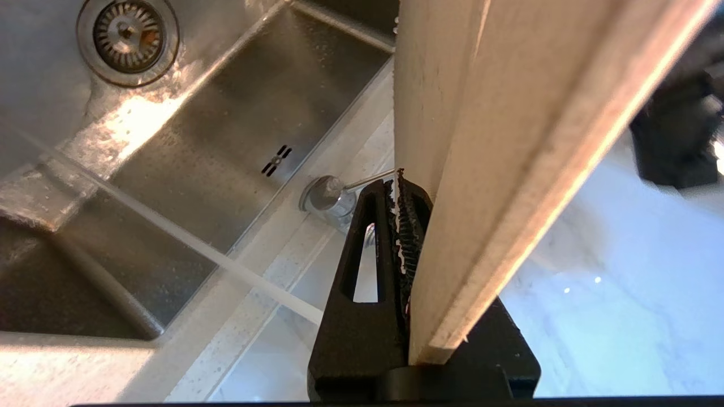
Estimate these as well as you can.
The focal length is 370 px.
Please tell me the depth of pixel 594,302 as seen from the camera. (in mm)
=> Roughly 515 mm.
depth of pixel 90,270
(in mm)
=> 501 mm, roughly.
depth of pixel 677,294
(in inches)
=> 20.7 in from the camera.
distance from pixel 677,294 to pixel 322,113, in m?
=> Approximately 0.596 m.
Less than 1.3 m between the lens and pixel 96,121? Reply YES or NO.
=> YES
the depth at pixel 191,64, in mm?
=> I'd say 603 mm.
